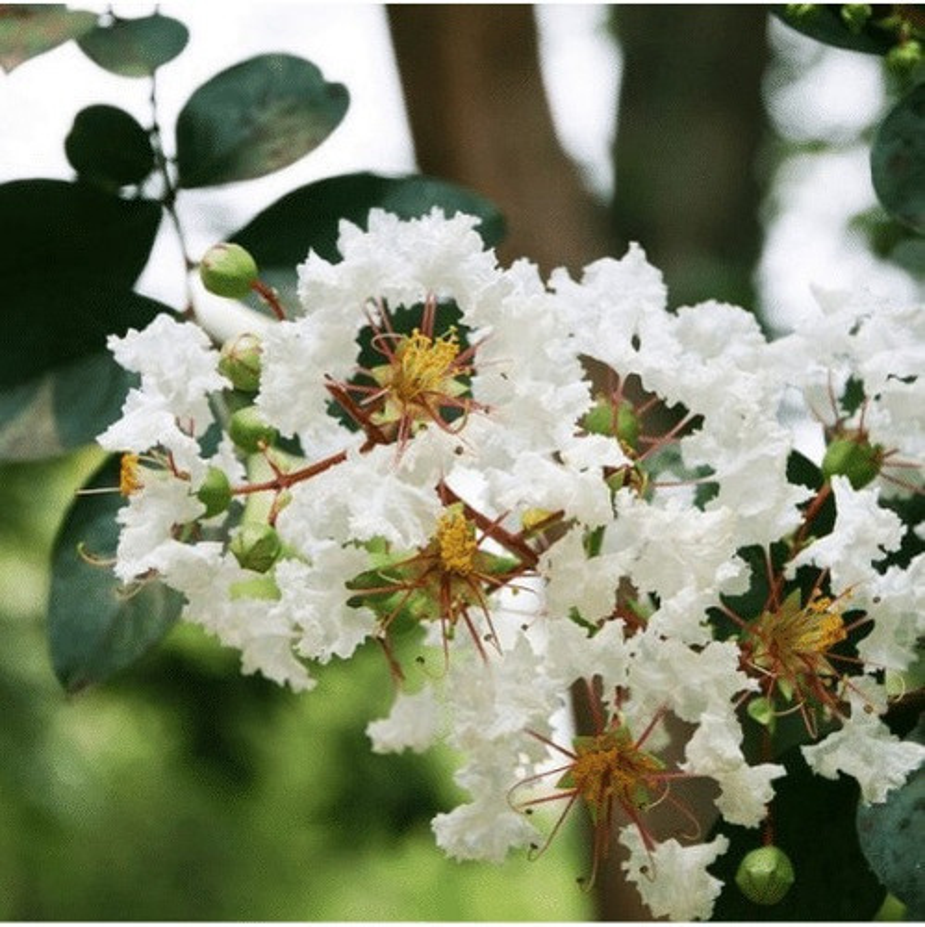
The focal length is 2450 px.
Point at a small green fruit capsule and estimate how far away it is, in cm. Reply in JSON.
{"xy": [228, 271], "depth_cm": 35.6}
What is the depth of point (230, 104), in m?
0.427
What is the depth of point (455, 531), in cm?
32.9
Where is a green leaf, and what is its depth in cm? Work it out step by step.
Pixel: (351, 204)
Opposite edges: (238, 243), (482, 197)
Apparent span = sqrt((482 - 238)^2 + (243 - 197)^2) = 248 px
Physical span ≈ 4.2 cm
Depth = focal length * physical span / apparent span = 2450 * 4.2 / 248 = 41.5 cm
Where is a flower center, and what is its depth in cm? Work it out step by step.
Pixel: (799, 636)
Opposite edges: (755, 659), (840, 616)
Apparent span = sqrt((840 - 755)^2 + (659 - 616)^2) = 95 px
Physical span ≈ 1.4 cm
Depth = focal length * physical span / apparent span = 2450 * 1.4 / 95 = 36.1 cm
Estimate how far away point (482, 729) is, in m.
0.337
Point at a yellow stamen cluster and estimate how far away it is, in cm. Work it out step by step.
Pixel: (612, 770)
Opposite edges: (573, 762), (653, 781)
Apparent span = sqrt((653 - 573)^2 + (781 - 762)^2) = 82 px
Physical span ≈ 1.2 cm
Depth = focal length * physical span / apparent span = 2450 * 1.2 / 82 = 35.9 cm
